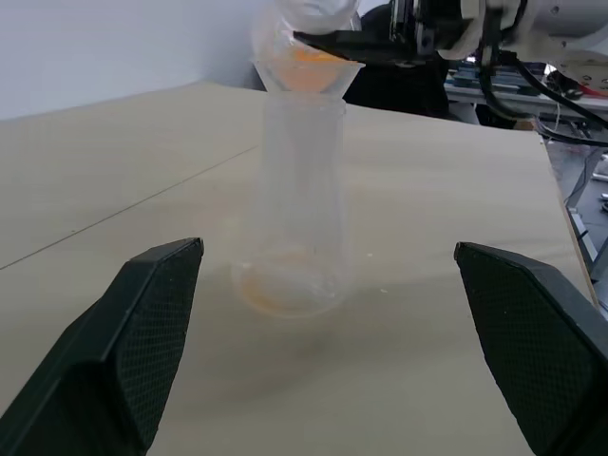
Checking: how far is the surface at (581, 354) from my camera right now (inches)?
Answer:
2.3
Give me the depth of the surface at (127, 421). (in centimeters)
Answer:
6.2
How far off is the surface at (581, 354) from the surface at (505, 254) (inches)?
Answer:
1.2
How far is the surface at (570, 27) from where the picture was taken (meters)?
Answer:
0.231
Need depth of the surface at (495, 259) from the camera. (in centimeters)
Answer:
8.3
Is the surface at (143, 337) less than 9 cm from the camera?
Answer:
yes
